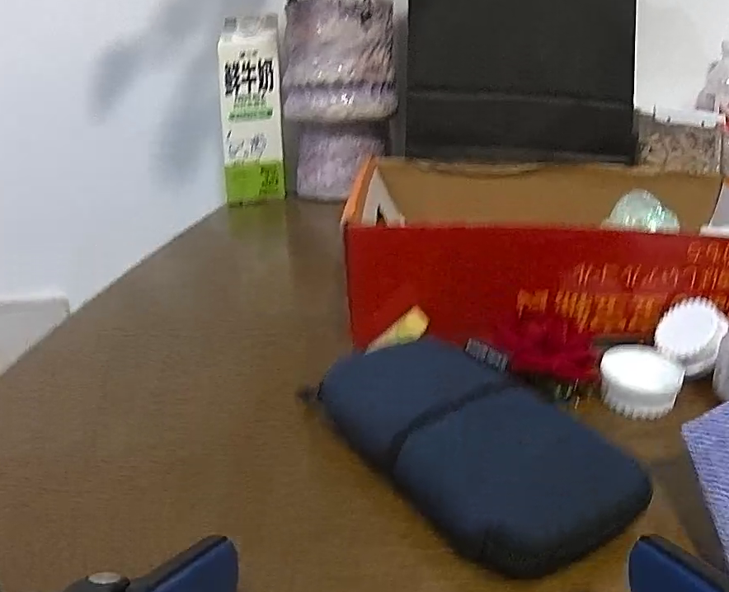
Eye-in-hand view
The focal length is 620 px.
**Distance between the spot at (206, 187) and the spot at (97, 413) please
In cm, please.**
61.7 cm

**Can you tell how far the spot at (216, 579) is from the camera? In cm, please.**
12.6 cm

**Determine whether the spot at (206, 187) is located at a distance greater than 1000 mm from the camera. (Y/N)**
N

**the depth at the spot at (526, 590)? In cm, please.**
17.1 cm

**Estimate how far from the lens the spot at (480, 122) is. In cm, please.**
66.9 cm

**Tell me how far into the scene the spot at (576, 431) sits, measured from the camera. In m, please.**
0.207 m

